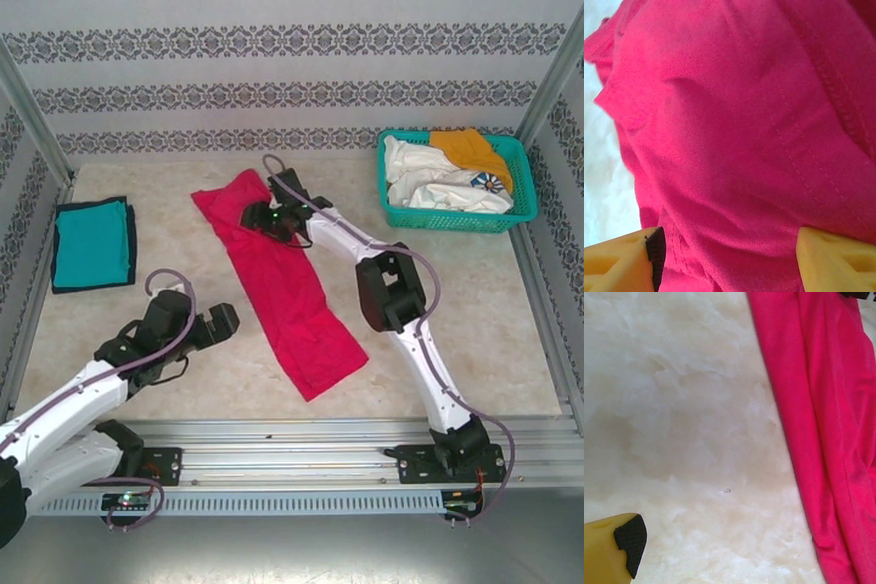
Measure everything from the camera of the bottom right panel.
What is the depth gap between the gripper fingertips and the pink-red t-shirt at pixel x=833, y=414, along the approach direction only? [inches] Round it. Tell me briefly. Something like 6 inches.
Before grasping the pink-red t-shirt at pixel x=833, y=414, should you move the gripper right? True or false? True.
